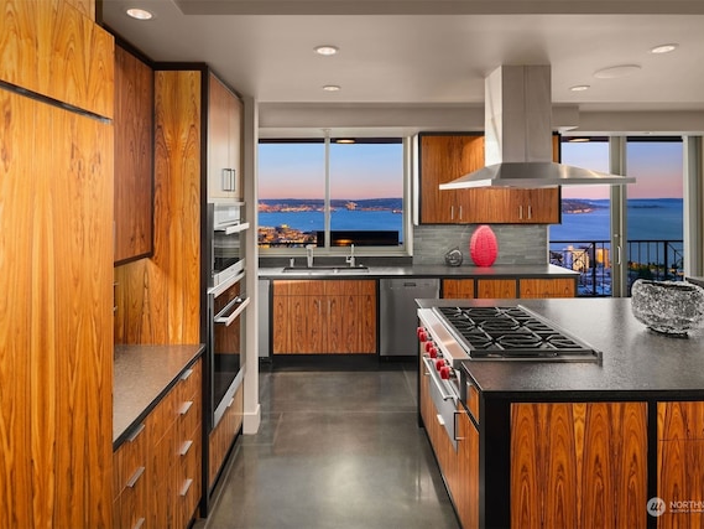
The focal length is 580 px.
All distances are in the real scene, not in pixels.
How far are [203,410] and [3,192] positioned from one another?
1.99 meters

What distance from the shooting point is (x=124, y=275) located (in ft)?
9.42

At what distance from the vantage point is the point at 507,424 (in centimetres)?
190

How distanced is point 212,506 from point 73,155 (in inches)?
86.4

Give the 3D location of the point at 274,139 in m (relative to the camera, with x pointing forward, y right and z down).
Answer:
(6.54, -0.88, -1.41)

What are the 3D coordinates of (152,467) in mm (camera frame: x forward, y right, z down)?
(2092, -723, 736)

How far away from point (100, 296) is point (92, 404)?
10.1 inches

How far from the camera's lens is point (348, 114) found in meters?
4.95

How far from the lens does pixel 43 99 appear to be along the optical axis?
1.15m

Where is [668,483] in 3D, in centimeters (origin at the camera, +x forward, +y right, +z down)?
(193, 104, 72)

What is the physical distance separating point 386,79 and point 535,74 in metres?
0.86

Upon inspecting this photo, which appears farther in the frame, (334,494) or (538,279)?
(538,279)

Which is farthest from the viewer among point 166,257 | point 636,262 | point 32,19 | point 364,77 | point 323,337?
point 636,262

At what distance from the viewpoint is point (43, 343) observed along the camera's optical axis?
117cm

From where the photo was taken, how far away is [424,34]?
2607mm

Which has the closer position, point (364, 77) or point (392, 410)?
point (364, 77)

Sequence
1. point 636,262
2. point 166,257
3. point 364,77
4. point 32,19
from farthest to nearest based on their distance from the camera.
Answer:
point 636,262 > point 364,77 > point 166,257 > point 32,19

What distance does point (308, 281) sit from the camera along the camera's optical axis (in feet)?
18.4

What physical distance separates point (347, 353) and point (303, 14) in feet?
12.6

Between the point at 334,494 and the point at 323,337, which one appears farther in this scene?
the point at 323,337

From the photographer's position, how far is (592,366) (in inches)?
87.3

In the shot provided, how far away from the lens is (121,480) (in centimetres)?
177

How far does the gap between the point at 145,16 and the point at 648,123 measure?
180 inches
